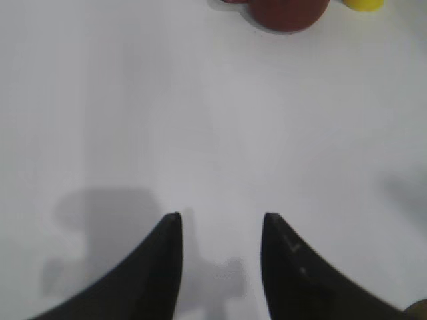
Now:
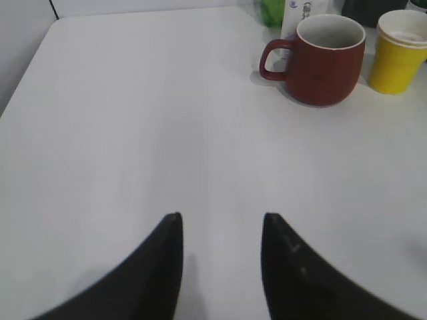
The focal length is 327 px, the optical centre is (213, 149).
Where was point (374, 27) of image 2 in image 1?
out of view
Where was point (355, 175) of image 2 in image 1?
[329, 111]
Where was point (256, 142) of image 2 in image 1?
[220, 83]
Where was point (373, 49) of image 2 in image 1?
out of view
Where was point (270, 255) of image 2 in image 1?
on the gripper
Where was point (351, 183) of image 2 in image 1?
[324, 121]
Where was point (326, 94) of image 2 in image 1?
[296, 18]
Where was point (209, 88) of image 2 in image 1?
[160, 18]
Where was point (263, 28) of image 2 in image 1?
out of view
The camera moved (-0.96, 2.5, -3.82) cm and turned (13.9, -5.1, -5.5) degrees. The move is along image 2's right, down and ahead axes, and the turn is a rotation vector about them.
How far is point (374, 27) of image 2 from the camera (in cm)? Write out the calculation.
Same point in image 1: out of view, so can't triangulate
Depth: about 50.2 cm
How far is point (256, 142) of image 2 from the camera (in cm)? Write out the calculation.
Same point in image 1: (220, 83)
Lens distortion: small
With the camera's turn undone = (220, 83) rotated by (-13.9, 5.1, 5.5) degrees = (251, 165)
Shift in y = 165 - 142 = 23 px
Pixels from centre = 165 - 149 = 16 px
Depth = (focal length * move down - pixels from centre * move ahead) / shift = (327 * 2.5 - 16 * (-3.82)) / 23 = (817.5 - (-61.12)) / 23 = 878.62 / 23 = 38.2 cm
